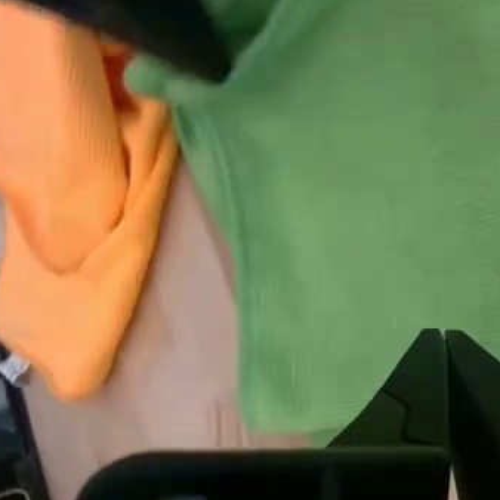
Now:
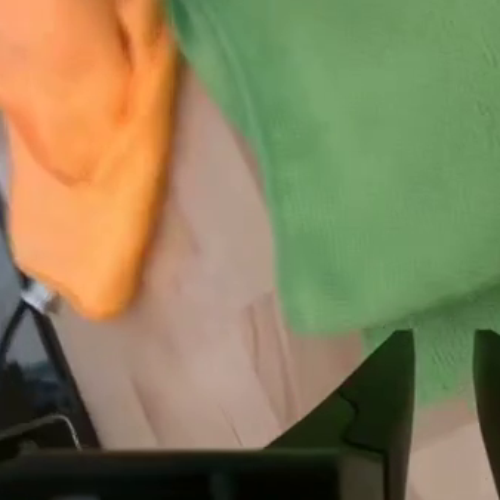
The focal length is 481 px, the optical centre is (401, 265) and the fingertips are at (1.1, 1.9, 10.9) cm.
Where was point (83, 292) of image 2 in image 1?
[59, 369]
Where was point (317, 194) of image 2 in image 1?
[284, 310]
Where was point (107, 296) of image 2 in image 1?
[82, 378]
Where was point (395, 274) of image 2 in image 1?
[348, 389]
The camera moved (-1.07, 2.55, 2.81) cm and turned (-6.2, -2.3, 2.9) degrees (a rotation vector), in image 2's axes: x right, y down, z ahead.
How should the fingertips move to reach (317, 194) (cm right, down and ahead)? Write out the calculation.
Match in image 1: (284, 310)
Lens distortion: small
With the camera's turn undone = (284, 310) rotated by (6.2, 2.3, -2.9) degrees = (306, 263)
Shift in y = 263 − 194 = 69 px
Pixels from centre = 263 − 265 = -2 px
Depth = (focal length × move down − pixels from centre × move ahead) ÷ shift = (481 × 2.55 − (-2) × 2.81) ÷ 69 = (1226.55 − (-5.62)) ÷ 69 = 1232.17 ÷ 69 = 17.9 cm
Right of the camera = (x − centre x) × depth ÷ focal length = (317 − 401) × 17.9 ÷ 481 = -3.1 cm
Down from the camera = (y − centre y) × depth ÷ focal length = (194 − 265) × 17.9 ÷ 481 = -2.6 cm
From the fingertips = (right, down, depth) − fingertips = (-3.1, -2.6, 17.9) − (1.1, 1.9, 10.9) = (-4.2, -4.5, 7.0) cm
Is that point where the fingertips would close? no
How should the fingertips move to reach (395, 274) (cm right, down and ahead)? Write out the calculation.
Match in image 1: (348, 389)
Lens distortion: small
With the camera's turn undone = (348, 389) rotated by (6.2, 2.3, -2.9) degrees = (373, 336)
Shift in y = 336 − 274 = 62 px
Pixels from centre = 336 − 265 = 71 px
Depth = (focal length × move down − pixels from centre × move ahead) ÷ shift = (481 × 2.55 − 71 × 2.81) ÷ 62 = (1226.55 − 199.51) ÷ 62 = 1027.04 ÷ 62 = 16.6 cm
Right of the camera = (x − centre x) × depth ÷ focal length = (395 − 401) × 16.6 ÷ 481 = -0.2 cm
Down from the camera = (y − centre y) × depth ÷ focal length = (274 − 265) × 16.6 ÷ 481 = 0.3 cm
From the fingertips = (right, down, depth) − fingertips = (-0.2, 0.3, 16.6) − (1.1, 1.9, 10.9) = (-1.3, -1.6, 5.7) cm
Is that point where the fingertips would close? no
